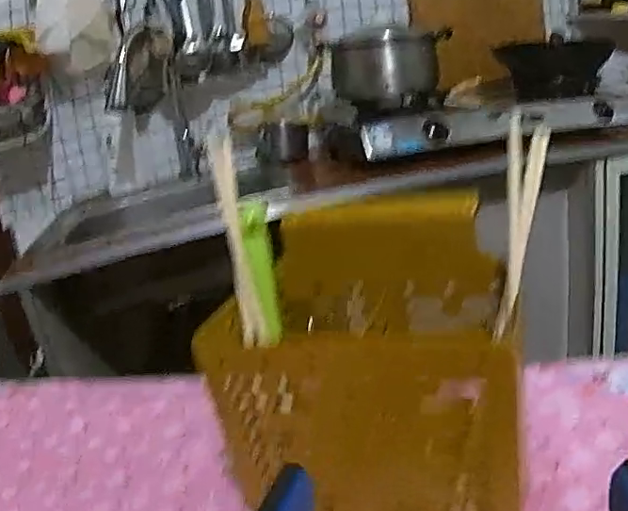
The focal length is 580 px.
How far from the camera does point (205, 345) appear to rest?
0.268 m

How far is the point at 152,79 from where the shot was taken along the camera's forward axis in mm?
1357

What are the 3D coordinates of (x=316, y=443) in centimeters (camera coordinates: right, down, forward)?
(-0.1, 8.9, 26.8)

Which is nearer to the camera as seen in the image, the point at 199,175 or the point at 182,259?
the point at 182,259

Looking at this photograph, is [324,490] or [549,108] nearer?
[324,490]

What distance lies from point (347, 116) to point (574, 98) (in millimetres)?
525

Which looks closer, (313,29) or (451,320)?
(451,320)

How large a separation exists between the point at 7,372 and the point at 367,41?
1.384 metres

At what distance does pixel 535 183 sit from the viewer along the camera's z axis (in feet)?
0.889

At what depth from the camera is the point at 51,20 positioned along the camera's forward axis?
1186 mm

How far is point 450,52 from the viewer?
1.544 m

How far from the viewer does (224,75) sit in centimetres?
144.9

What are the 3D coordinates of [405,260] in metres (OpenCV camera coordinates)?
(0.047, 0.003, 0.299)

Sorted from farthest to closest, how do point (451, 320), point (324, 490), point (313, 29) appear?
point (313, 29) > point (451, 320) > point (324, 490)

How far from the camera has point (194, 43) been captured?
129.4 cm

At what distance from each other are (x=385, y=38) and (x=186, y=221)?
0.559m

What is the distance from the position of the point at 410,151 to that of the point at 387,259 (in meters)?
0.832

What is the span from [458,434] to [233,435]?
11.6cm

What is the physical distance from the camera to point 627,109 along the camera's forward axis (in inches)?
45.99

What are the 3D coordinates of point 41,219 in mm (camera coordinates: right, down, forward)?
(-762, -114, 1483)

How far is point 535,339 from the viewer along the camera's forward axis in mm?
1313

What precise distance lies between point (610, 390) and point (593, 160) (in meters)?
0.914

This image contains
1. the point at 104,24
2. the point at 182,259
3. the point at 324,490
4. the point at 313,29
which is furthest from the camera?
the point at 313,29
